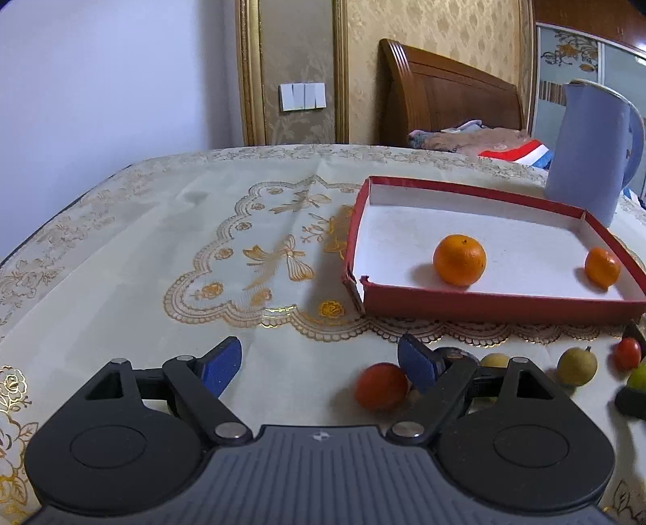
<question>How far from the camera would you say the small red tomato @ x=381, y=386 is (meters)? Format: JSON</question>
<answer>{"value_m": 0.138}</answer>
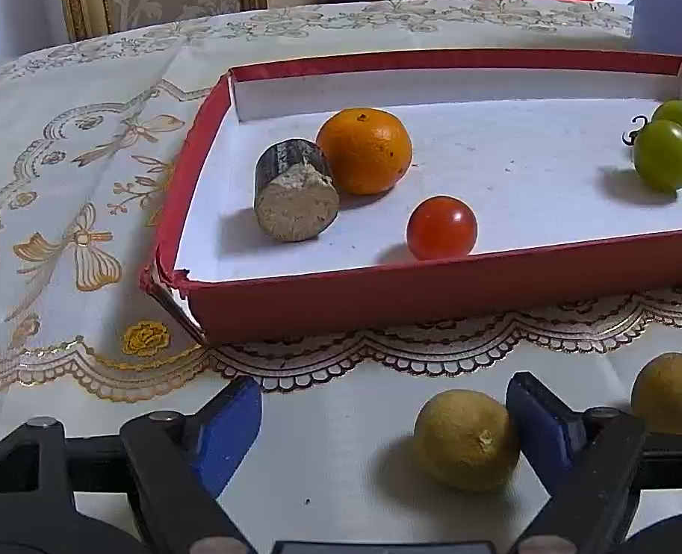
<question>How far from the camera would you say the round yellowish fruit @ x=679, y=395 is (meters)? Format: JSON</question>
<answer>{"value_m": 0.132}</answer>
